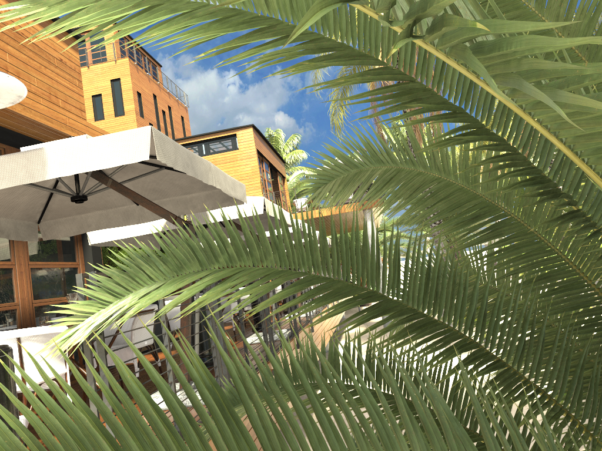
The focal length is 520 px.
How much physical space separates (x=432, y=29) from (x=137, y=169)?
4824mm

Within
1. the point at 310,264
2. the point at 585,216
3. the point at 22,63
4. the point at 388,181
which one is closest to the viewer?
the point at 585,216

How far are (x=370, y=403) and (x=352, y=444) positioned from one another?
99 millimetres

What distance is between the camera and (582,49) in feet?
5.63

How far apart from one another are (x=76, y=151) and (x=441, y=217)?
2.25 metres

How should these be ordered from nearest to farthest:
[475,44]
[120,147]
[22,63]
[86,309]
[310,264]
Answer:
[475,44], [310,264], [86,309], [120,147], [22,63]

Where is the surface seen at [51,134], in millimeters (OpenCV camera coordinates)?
(-2998, -979, 6263)

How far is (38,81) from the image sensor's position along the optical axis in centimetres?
660

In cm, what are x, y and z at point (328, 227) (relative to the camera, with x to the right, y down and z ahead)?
(140, 60, 2605)

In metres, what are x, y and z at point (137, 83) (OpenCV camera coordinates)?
(-9.88, -8.00, 31.46)

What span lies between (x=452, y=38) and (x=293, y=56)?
3.07 ft

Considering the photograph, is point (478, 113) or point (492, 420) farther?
point (478, 113)

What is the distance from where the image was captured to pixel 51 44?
23.2 ft

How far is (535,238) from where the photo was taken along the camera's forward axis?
2.01 meters

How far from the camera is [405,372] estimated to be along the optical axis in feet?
3.70

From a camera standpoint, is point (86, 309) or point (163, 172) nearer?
point (86, 309)

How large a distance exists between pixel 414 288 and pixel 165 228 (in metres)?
5.33

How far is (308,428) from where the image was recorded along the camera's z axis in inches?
36.8

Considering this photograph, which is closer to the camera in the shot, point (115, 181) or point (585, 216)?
point (585, 216)

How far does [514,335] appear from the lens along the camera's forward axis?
163cm

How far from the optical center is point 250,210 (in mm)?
6508

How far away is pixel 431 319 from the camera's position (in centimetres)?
166

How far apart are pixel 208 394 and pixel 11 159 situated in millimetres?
2952
